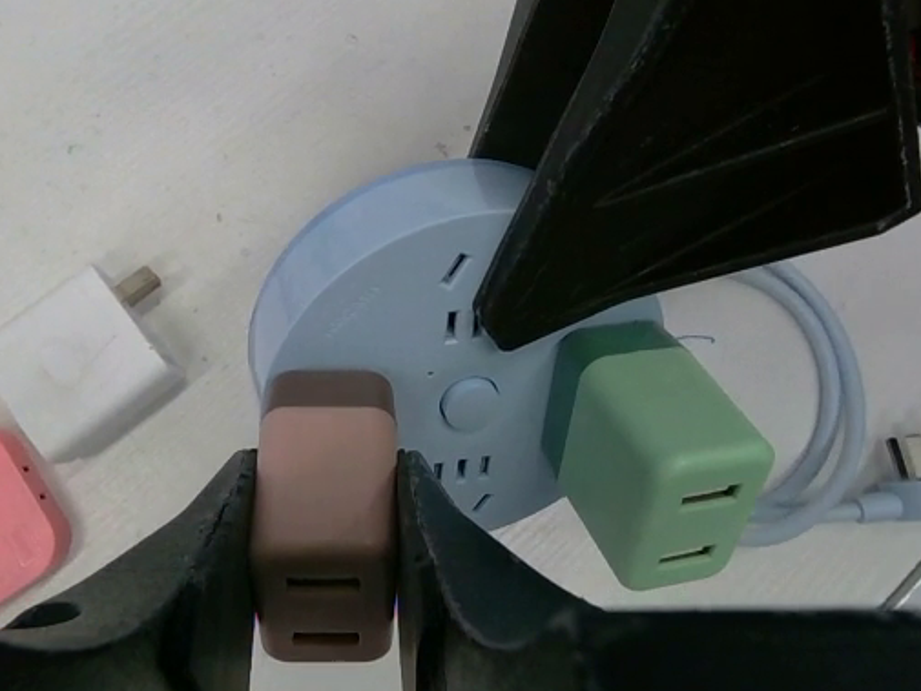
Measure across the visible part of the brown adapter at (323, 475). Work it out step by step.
Physical size ~ 5.4 cm
Edges: (321, 661), (325, 373)
Apparent size = sqrt((325 - 321)**2 + (661 - 373)**2) = 288 px
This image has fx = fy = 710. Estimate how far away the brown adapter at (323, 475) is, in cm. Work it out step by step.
Distance = focal length * physical size / apparent size = 710 * 5.4 / 288 = 13.3 cm
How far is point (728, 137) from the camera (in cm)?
12.1
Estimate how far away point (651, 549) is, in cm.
13.9
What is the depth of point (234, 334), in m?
0.295
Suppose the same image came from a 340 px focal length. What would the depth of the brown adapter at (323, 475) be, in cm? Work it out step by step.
Distance = focal length * physical size / apparent size = 340 * 5.4 / 288 = 6.4 cm
